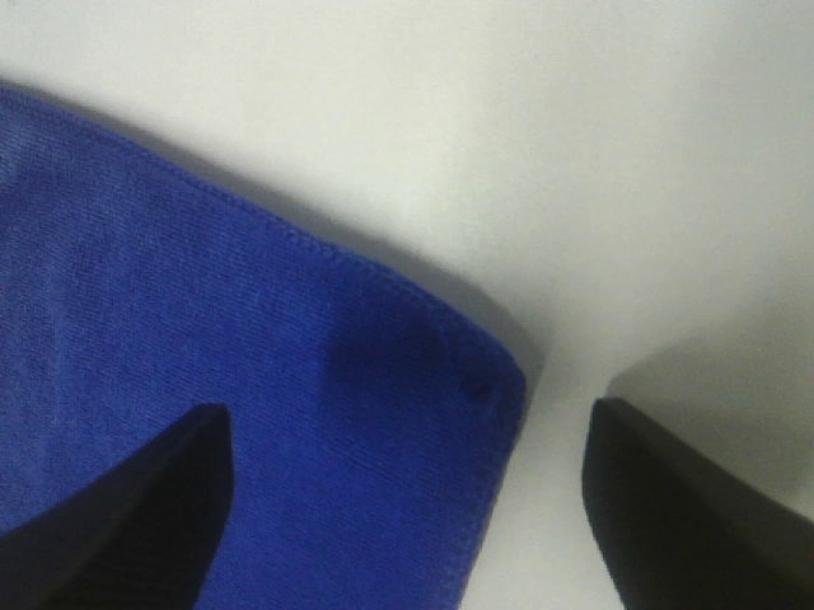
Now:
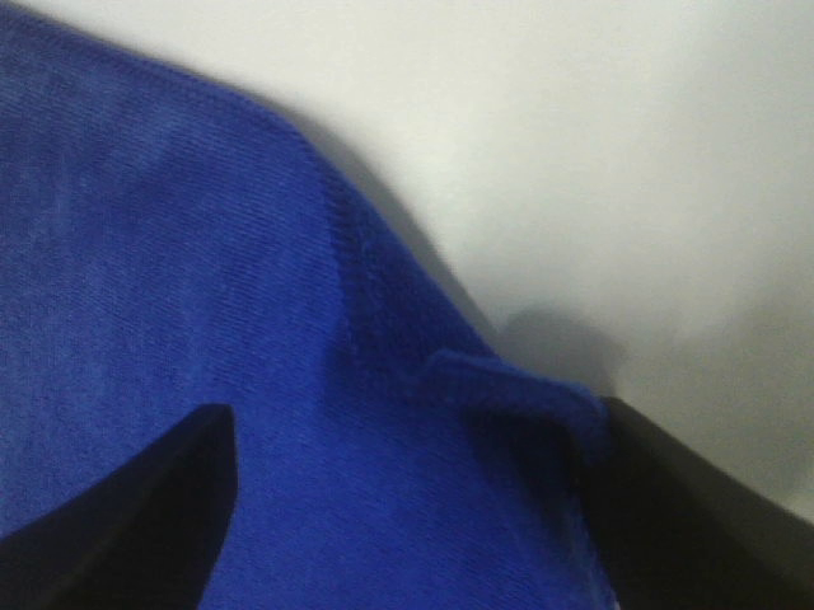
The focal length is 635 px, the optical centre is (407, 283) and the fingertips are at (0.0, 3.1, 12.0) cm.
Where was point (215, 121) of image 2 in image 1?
[55, 135]
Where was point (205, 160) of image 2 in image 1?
[52, 171]
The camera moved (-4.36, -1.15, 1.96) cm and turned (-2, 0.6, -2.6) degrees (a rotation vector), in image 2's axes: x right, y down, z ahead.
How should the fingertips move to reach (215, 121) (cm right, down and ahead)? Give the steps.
Same point in image 1: (55, 135)
Lens distortion: small
Corrected for the turn = (55, 135) rotated by (2, -0.6, 2.6) degrees = (51, 94)
Parallax in x = 51 - 215 = -164 px
Pixels from centre = 51 - 407 = -356 px
Depth = (focal length × move right - pixels from centre × move ahead) / parallax = (635 × (-4.36) - (-356) × 1.96) / (-164) = (-2768.6 - (-697.76)) / (-164) = -2070.84 / (-164) = 12.6 cm
Right of the camera = (x - centre x) × depth / focal length = (215 - 407) × 12.6 / 635 = -3.8 cm
Down from the camera = (y - centre y) × depth / focal length = (121 - 283) × 12.6 / 635 = -3.2 cm
Offset = (right, down, depth) - fingertips = (-3.8, -3.2, 12.6) - (0.0, 3.1, 12.0) = (-3.8, -6.3, 0.6) cm
Between the fingers? no
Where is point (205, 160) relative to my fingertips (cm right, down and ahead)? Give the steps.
Same point in image 1: (52, 171)
Lens distortion: small
Corrected for the turn = (52, 171) rotated by (2, -0.6, 2.6) degrees = (47, 131)
Parallax in x = 47 - 205 = -158 px
Pixels from centre = 47 - 407 = -360 px
Depth = (focal length × move right - pixels from centre × move ahead) / parallax = (635 × (-4.36) - (-360) × 1.96) / (-158) = (-2768.6 - (-705.6)) / (-158) = -2063 / (-158) = 13.1 cm
Right of the camera = (x - centre x) × depth / focal length = (205 - 407) × 13.1 / 635 = -4.2 cm
Down from the camera = (y - centre y) × depth / focal length = (160 - 283) × 13.1 / 635 = -2.5 cm
Offset = (right, down, depth) - fingertips = (-4.2, -2.5, 13.1) - (0.0, 3.1, 12.0) = (-4.2, -5.6, 1.1) cm
Between the fingers? no
